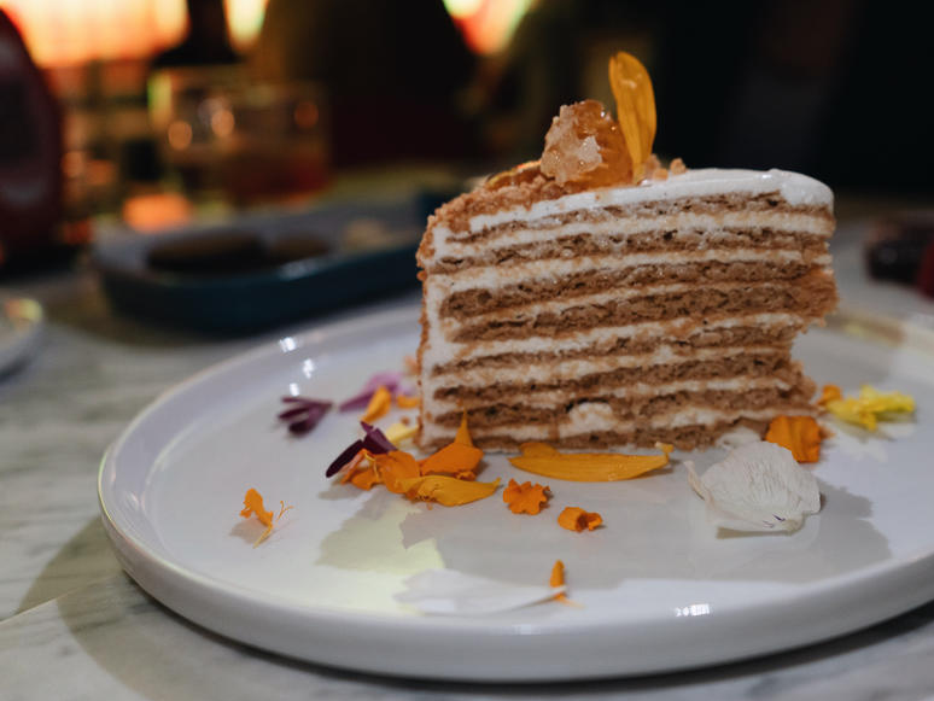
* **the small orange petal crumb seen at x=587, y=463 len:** 4 cm.
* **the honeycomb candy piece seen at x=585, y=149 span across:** 2 cm.
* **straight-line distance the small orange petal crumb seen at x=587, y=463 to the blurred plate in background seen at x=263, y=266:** 19 cm.
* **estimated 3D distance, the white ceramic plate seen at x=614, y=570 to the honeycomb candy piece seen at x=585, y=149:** 11 cm.
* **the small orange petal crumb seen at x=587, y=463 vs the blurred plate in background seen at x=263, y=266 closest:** The small orange petal crumb.
